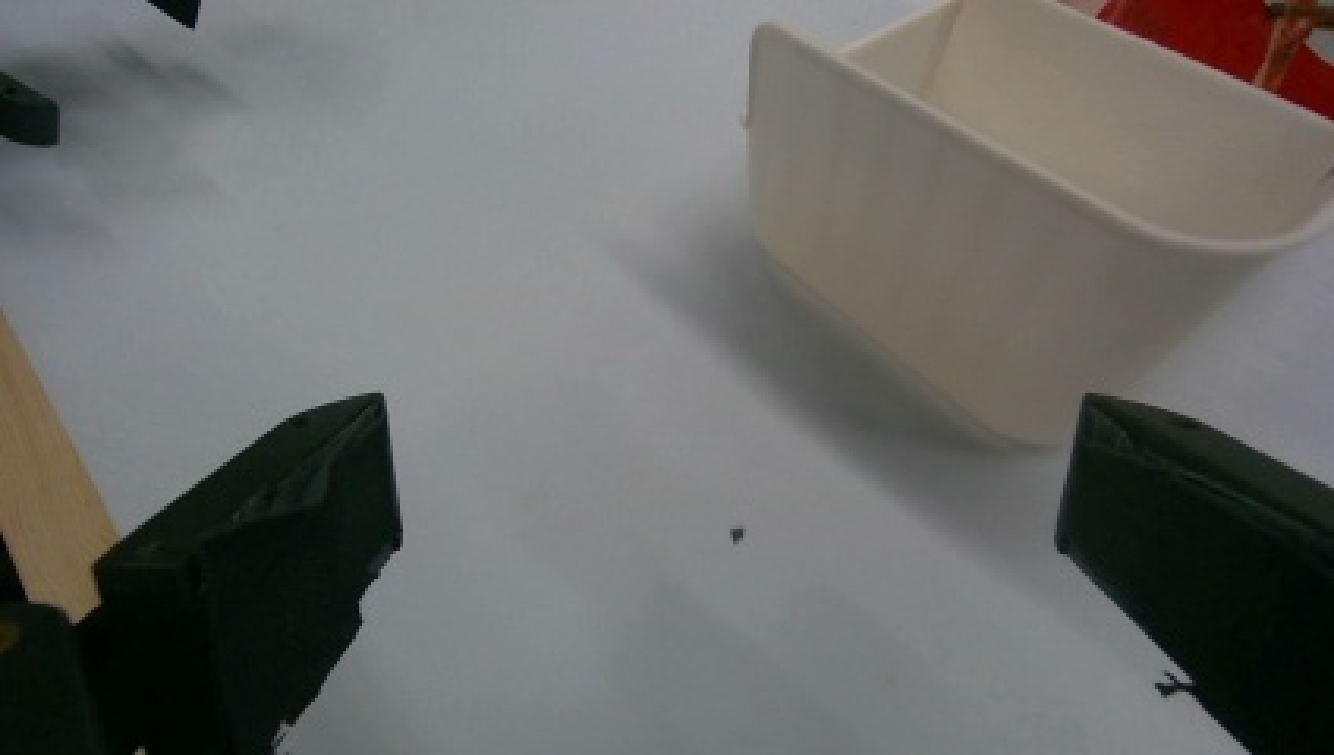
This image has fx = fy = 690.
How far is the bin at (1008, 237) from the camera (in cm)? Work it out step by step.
Physical size ≈ 12.3 cm
Edges: (751, 96), (1220, 303)
Size in pixels = √((1220 - 751)² + (303 - 96)²) = 513 px
Distance from the camera = focal length × physical size / size in pixels = 690 × 12.3 / 513 = 16.5 cm
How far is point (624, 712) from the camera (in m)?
0.17
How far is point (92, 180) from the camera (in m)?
0.29
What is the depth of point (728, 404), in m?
0.22
